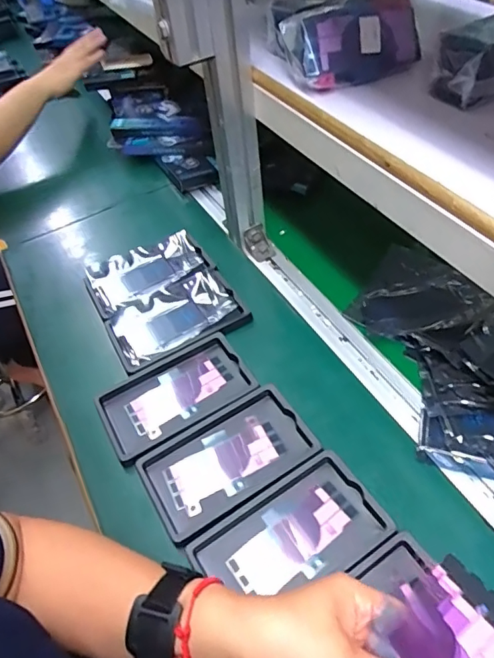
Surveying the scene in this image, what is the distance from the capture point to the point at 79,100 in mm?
935

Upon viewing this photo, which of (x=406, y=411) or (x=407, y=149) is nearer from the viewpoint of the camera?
(x=407, y=149)

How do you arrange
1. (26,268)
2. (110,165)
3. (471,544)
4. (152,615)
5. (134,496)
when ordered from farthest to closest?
(110,165) → (26,268) → (134,496) → (471,544) → (152,615)

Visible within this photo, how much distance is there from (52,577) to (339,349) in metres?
0.358

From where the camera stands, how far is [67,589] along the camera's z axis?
0.351 metres

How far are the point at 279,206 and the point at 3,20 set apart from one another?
0.957m

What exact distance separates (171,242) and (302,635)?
507 mm

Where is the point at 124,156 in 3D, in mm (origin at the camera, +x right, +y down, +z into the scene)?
(-203, -286, 810)

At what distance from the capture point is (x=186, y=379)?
54.3 cm

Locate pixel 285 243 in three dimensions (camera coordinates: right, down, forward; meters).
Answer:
(0.054, -0.121, 0.692)

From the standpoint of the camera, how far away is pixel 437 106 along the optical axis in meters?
0.430

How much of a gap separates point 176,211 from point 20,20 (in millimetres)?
835

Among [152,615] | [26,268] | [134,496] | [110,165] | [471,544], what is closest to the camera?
[152,615]

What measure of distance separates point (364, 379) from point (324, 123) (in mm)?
264

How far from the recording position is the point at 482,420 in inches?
18.25

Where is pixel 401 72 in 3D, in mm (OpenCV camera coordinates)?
(145, -242, 461)

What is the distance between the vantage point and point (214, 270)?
634mm

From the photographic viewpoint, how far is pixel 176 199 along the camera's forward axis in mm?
766

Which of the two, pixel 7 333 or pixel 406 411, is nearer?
pixel 406 411

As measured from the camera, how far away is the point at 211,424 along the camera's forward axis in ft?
1.633

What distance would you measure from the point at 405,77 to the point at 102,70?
635 millimetres

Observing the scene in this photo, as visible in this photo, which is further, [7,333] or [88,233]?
[7,333]

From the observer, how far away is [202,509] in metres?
0.449
